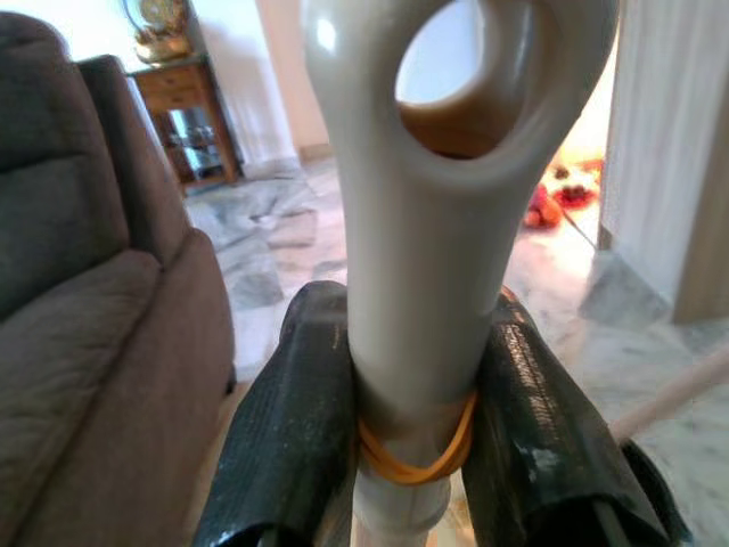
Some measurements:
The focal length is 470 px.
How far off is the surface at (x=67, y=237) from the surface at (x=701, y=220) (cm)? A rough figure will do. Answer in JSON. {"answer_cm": 128}
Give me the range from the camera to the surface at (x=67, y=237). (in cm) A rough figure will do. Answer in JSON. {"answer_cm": 81}
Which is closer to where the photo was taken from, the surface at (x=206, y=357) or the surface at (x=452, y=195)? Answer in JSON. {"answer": "surface at (x=452, y=195)"}
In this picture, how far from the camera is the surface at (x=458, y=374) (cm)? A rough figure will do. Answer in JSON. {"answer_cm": 7}
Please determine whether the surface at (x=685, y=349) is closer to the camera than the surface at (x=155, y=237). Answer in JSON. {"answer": false}
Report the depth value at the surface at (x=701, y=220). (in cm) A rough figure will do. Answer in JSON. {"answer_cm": 103}
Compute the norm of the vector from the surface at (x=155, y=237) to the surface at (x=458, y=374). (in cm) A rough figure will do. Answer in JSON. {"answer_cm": 95}
